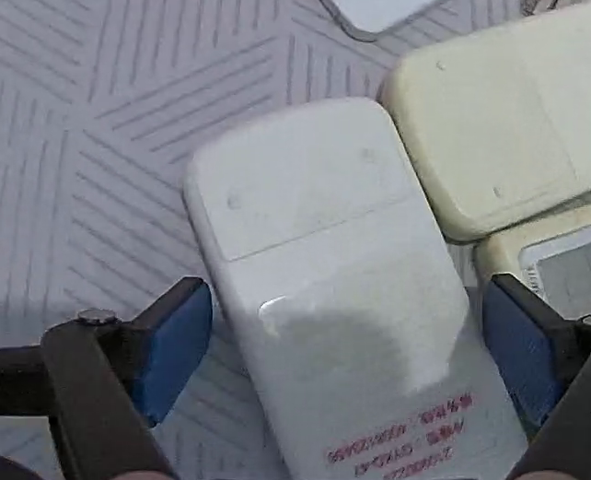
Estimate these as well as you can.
How far does the grey patterned cloth seen at (58, 88) sit from point (517, 218) in centimeters? -> about 12.7 centimetres
Could you estimate how far the grey patterned cloth seen at (58, 88) is from the camera in centimeters? -> about 18.2 centimetres
Along the viewing direction, how far away is point (531, 227) in centimeters? -> about 15.9 centimetres
Let me know the depth of the white face-down remote seen at (334, 263). (Unit: centimeters) -> about 16.0 centimetres
Taking depth into account, what's the distance between point (205, 175) and the white face-down remote seen at (334, 263) in centimeters? -> about 3.7 centimetres
Point (41, 70) and point (411, 413): which one is nearer to the camera? -> point (411, 413)
Guess how far point (517, 218) is from the lens. (Unit: centimeters) -> about 15.6 centimetres
